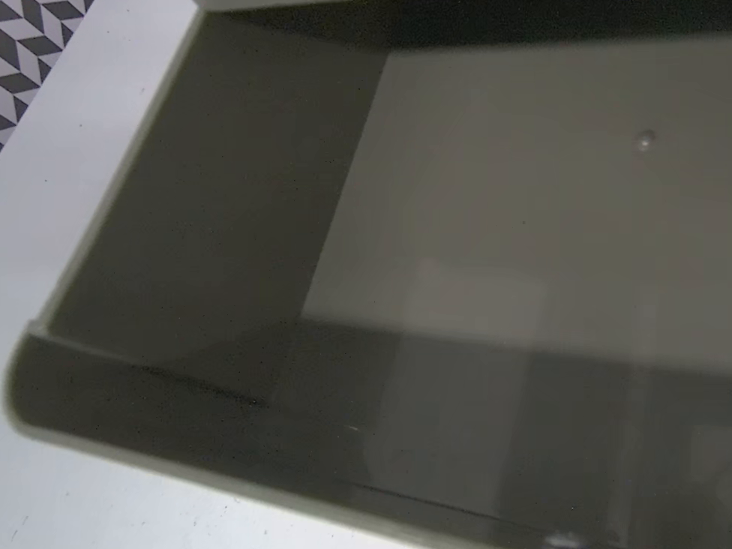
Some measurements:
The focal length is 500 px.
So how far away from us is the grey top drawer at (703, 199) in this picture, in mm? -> 103 mm.
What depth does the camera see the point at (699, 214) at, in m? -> 0.103 m.
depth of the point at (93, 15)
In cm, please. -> 69.4 cm.
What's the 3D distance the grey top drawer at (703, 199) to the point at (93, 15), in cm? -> 73.1 cm.
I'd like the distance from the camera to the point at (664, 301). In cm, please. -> 10.1 cm.
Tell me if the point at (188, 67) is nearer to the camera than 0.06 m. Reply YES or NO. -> NO.
